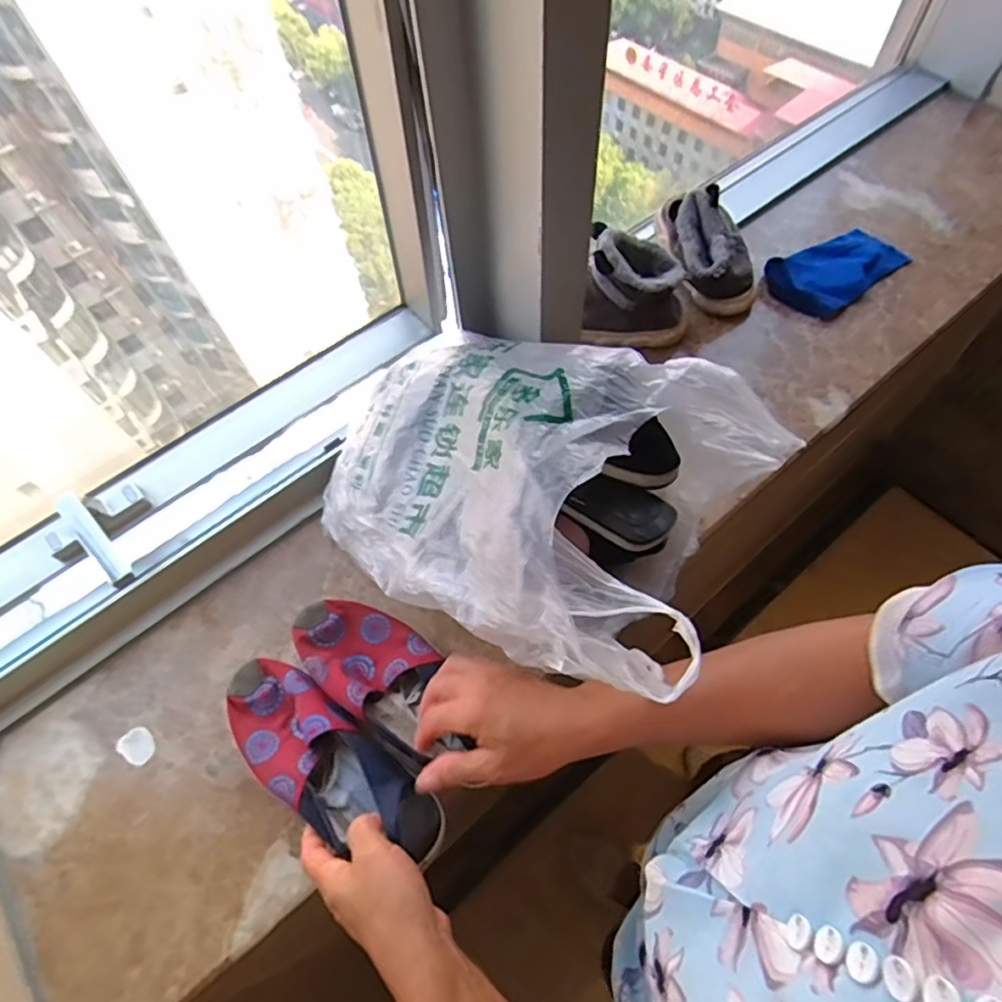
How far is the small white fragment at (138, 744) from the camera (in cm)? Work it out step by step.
Endpoints: (124, 759), (151, 732)
True span ≈ 3.7 cm
Span in pixels = √((151 - 124)² + (759 - 732)²) = 38 px
Focal length ≈ 590 px
Distance = focal length · true span / span in pixels = 590 · 3.7 / 38 = 57.4 cm
